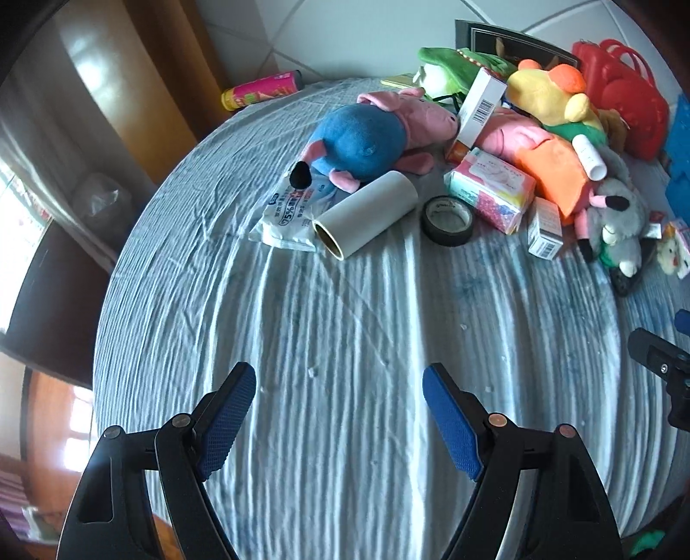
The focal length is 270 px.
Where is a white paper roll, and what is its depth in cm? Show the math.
Location: (365, 213)
Edge pixels: (353, 193), (382, 232)
Apparent size = √((382 − 353)² + (232 − 193)²) = 49 px
Real size ≈ 4.5 cm
Distance from the camera = focal length × real size ÷ apparent size = 270 × 4.5 ÷ 49 = 24.8 cm
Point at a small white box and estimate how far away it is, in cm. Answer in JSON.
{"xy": [546, 228], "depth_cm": 19.4}
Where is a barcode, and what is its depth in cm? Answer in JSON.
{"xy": [481, 110], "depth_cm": 21.1}
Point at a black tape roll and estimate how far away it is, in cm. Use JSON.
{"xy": [449, 220], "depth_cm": 25.1}
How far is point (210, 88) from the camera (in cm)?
46.7
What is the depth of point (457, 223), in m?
0.248
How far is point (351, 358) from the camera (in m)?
0.208
